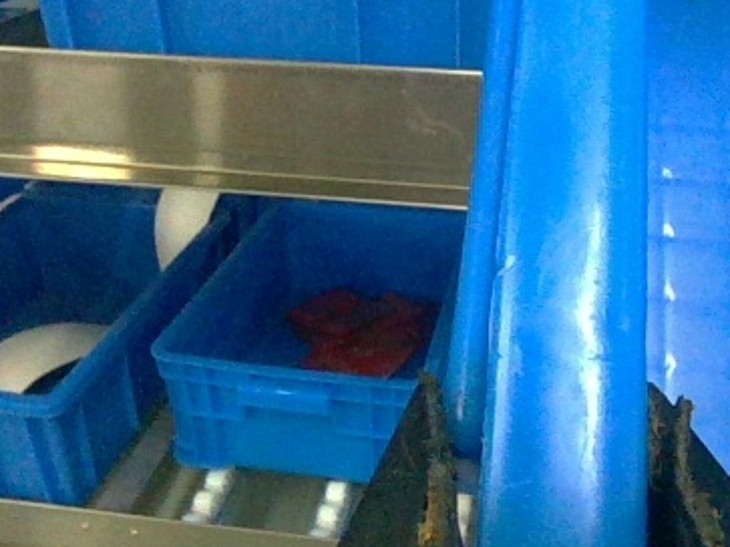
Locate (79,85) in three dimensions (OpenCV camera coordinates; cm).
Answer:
(-19.4, -13.1, 58.1)

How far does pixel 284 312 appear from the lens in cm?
114.1

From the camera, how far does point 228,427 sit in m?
0.923

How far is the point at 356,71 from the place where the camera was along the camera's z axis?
520mm

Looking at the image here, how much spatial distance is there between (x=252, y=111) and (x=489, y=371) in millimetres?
502

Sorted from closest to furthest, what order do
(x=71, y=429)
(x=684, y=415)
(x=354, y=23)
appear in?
(x=684, y=415), (x=354, y=23), (x=71, y=429)

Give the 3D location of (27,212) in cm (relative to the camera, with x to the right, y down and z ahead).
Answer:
(-45.7, -8.6, 117.4)

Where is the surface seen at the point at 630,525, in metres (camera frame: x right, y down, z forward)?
(0.025, 0.024, 0.076)

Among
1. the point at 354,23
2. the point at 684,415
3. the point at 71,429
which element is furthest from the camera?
the point at 71,429

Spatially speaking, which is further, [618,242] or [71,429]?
[71,429]

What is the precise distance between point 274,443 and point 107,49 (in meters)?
0.493

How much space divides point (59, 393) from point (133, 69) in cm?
41.5

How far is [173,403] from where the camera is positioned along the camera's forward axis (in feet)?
3.013

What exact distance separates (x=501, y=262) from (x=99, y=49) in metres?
0.546

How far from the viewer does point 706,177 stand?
0.819ft

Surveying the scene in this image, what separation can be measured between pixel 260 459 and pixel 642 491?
90.2 cm

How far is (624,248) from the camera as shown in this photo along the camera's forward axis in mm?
86

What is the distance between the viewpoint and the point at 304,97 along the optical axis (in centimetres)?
54.5

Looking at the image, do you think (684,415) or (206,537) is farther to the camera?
(206,537)

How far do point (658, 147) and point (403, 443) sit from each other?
0.673ft

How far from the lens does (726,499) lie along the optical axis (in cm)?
7.4

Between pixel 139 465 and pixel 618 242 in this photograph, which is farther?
pixel 139 465

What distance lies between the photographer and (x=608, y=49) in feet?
0.316
